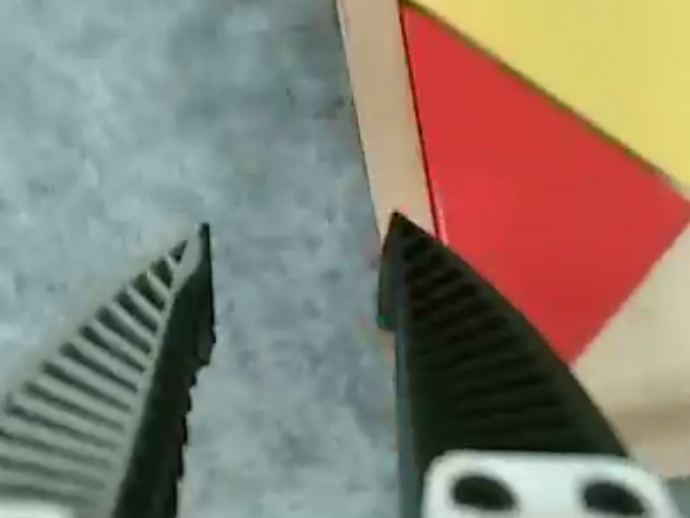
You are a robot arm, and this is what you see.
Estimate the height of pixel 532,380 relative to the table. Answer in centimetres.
6.3
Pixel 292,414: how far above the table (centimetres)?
0.0
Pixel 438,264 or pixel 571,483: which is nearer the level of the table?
pixel 438,264
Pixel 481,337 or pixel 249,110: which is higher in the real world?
pixel 481,337
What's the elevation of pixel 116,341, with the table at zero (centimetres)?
5.5
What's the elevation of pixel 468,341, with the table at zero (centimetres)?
5.5
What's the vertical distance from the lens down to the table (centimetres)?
14.6
